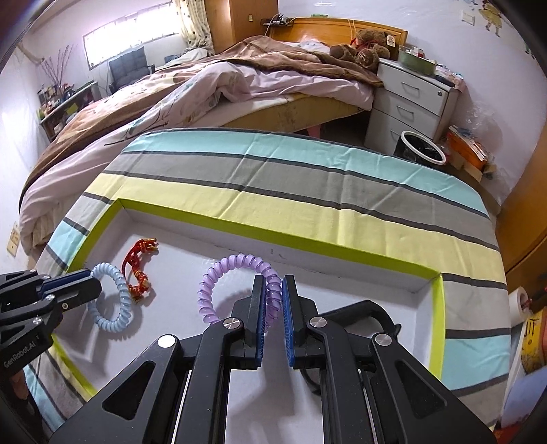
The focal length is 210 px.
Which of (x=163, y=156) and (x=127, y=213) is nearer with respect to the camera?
(x=127, y=213)

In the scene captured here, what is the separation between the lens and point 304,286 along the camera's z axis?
0.140 meters

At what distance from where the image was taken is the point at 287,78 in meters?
0.680

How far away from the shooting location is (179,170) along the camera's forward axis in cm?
23.1

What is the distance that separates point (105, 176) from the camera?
24.6 centimetres

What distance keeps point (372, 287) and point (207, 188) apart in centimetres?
17.8

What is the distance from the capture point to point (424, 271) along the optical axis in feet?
0.363

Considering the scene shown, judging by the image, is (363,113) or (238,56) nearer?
(363,113)

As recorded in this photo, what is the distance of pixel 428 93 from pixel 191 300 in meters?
1.131

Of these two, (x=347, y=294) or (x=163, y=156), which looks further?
(x=163, y=156)

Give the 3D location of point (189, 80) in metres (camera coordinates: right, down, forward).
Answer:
(-0.256, -0.465, 0.498)

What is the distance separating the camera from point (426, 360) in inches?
3.35

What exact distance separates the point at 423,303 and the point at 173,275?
0.189 meters

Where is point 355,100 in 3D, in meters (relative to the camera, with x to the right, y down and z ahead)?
(0.398, -0.613, 0.807)

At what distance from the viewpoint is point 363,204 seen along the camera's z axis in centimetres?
18.6

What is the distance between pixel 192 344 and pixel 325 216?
147mm

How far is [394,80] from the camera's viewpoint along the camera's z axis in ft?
2.327

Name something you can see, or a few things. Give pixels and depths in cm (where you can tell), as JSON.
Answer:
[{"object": "glossy lilac coil bracelet", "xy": [236, 283]}, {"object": "striped worktop", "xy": [307, 178], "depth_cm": 20.9}]
